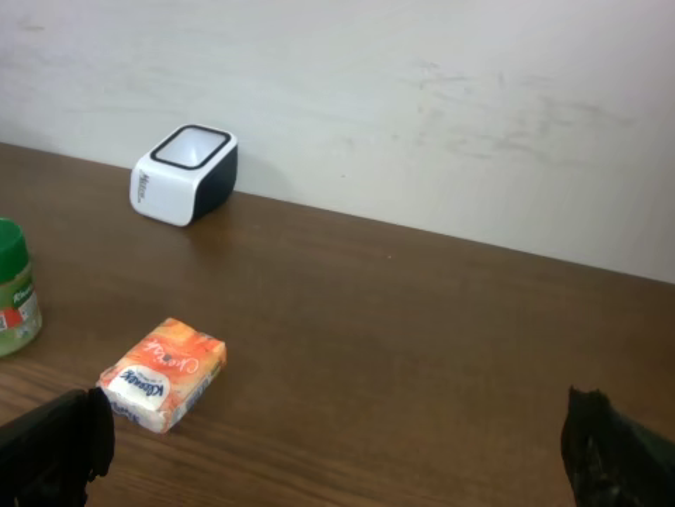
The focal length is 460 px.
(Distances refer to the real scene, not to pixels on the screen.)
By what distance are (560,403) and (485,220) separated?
29.5cm

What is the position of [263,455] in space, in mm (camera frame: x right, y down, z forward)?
(-47, 127, 286)

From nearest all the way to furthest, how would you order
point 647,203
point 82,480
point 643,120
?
point 82,480, point 643,120, point 647,203

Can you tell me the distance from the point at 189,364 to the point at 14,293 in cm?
13.0

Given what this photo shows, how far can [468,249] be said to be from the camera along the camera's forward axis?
60.2 cm

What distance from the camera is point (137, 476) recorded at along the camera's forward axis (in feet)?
0.851

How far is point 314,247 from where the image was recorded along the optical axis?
54.2 cm

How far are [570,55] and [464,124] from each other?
131 millimetres

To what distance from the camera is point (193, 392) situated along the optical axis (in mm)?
297

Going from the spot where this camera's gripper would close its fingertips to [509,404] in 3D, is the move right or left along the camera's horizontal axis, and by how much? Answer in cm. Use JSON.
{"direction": "right", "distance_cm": 13.8}

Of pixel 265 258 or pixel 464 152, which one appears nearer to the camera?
pixel 265 258

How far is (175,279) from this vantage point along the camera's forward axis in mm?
442

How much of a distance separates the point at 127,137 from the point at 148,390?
0.484m

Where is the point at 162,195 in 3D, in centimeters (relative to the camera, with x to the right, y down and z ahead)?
(-20.4, -6.8, 52.4)

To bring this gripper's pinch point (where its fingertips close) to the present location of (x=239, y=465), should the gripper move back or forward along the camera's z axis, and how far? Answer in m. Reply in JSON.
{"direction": "forward", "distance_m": 0.181}

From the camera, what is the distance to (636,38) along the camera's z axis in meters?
0.492

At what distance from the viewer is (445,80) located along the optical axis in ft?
1.789

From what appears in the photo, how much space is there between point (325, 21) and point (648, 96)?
1.235 ft

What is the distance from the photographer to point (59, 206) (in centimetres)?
53.9

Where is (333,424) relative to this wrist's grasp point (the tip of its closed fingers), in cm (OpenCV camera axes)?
(0.0, 8.4, 22.1)

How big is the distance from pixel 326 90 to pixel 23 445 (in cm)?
55.7

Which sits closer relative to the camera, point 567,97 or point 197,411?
point 197,411

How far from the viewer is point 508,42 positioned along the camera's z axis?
0.515 m

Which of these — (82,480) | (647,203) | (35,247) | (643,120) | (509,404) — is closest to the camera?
(82,480)

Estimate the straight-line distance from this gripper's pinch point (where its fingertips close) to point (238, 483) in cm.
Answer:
20.6

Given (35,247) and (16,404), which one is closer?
(16,404)

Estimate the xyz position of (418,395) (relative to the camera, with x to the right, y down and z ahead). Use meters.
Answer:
(0.062, 0.109, 0.355)
